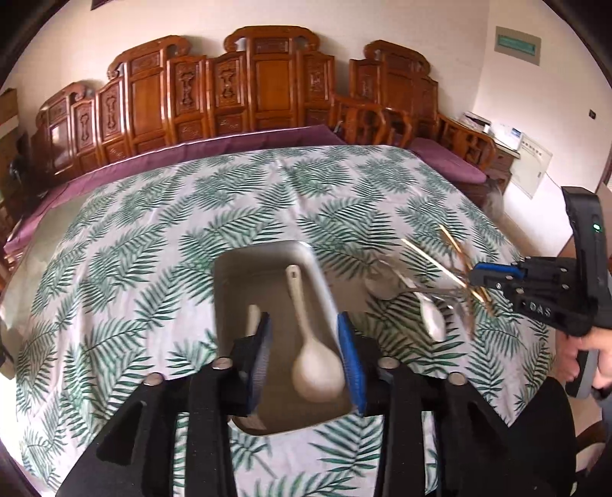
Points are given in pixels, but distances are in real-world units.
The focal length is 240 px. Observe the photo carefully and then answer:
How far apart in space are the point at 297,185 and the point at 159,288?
34.0 centimetres

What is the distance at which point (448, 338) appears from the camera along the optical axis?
26.3 cm

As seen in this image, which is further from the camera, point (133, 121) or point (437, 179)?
point (133, 121)

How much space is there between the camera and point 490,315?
11.23 inches

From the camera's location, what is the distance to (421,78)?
3.555 ft

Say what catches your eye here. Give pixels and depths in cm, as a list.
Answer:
- round table (153, 229): 37.3 cm
- cream spoon (312, 367): 21.2 cm
- grey tray (264, 252): 29.2 cm

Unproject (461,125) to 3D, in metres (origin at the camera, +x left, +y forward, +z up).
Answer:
(-1.010, 1.095, 0.880)

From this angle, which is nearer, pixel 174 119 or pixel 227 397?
pixel 227 397

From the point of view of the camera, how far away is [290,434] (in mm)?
185

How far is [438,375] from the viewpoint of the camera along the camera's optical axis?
8.97 inches

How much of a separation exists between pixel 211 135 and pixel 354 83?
87.6 centimetres

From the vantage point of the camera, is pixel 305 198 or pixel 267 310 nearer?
pixel 267 310

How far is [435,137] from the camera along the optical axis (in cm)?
131.9

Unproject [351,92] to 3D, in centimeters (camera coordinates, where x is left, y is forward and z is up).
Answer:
(-26.8, 111.1, 98.7)

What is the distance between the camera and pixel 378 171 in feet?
1.90

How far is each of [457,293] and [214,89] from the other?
133.6cm

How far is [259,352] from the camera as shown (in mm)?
91

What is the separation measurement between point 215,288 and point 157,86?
1306 mm
